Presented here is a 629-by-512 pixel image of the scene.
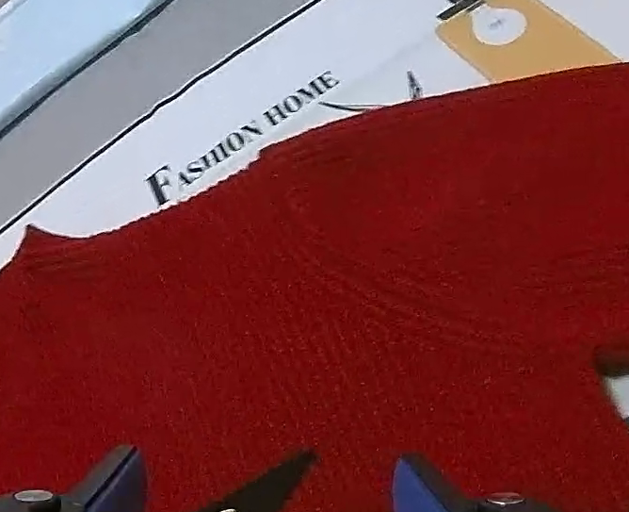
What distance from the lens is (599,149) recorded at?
30.2cm

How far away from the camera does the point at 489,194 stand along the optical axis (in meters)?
0.309

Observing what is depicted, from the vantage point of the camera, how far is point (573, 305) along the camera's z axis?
10.71 inches

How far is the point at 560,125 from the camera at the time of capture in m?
0.317

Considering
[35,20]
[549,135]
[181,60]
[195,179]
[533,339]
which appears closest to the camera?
[533,339]

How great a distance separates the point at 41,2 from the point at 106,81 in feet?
0.539

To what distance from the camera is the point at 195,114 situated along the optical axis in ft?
1.466

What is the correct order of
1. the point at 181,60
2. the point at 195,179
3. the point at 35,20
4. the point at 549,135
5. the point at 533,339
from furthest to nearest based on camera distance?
the point at 35,20
the point at 181,60
the point at 195,179
the point at 549,135
the point at 533,339

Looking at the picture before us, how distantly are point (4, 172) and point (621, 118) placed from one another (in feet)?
1.432

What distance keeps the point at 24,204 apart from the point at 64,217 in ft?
0.170

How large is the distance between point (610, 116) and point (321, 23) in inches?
8.25

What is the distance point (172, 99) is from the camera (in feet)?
1.529

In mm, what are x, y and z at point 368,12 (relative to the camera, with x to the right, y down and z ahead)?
(36, -156, 434)

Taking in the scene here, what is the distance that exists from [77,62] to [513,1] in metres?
0.342

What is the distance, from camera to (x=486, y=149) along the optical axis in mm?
322

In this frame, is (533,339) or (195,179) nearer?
(533,339)

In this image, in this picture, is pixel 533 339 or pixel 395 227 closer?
pixel 533 339

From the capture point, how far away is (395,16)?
1.384ft

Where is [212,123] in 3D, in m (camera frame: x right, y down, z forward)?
(-0.064, -0.084, 0.437)

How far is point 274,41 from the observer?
1.492 feet

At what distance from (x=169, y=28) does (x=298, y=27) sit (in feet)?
0.393

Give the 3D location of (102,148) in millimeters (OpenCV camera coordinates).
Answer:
(-146, -76, 472)

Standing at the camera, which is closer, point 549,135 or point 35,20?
point 549,135
